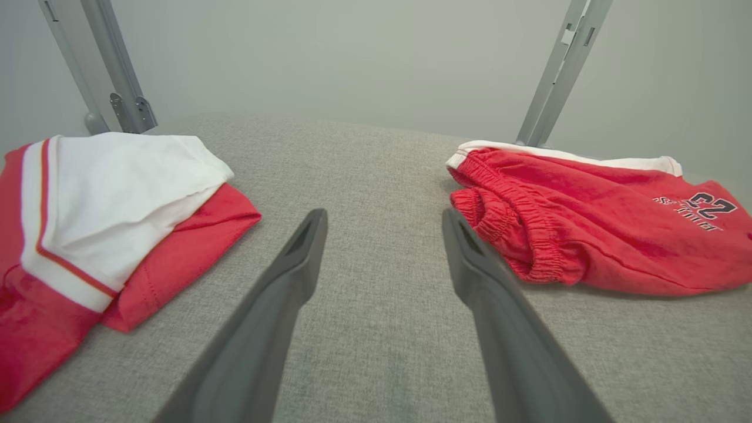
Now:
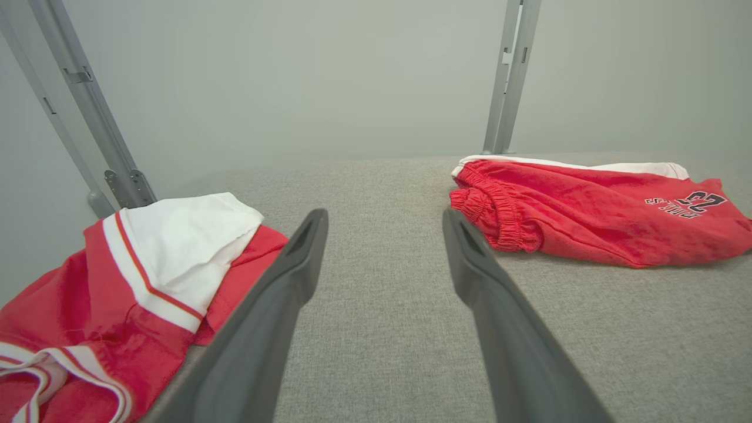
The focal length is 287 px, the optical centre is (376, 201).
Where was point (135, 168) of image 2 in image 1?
[141, 96]
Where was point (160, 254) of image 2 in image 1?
[77, 202]
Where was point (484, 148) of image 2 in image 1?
[517, 139]
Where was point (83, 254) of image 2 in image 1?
[2, 183]
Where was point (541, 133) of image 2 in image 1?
[588, 132]
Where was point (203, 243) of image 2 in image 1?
[141, 196]
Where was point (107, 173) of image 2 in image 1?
[112, 96]
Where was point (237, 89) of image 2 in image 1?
[255, 22]
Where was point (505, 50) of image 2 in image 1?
[568, 27]
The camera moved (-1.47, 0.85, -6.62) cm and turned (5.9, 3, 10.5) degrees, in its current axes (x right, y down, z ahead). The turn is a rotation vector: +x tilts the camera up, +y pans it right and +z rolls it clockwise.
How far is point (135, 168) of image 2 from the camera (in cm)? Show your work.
Same point in image 1: (141, 96)
Lens distortion: too large to triangulate
Depth ~ 78.4 cm
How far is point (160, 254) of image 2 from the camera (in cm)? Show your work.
Same point in image 1: (77, 202)
Lens distortion: too large to triangulate
Depth ~ 21.5 cm
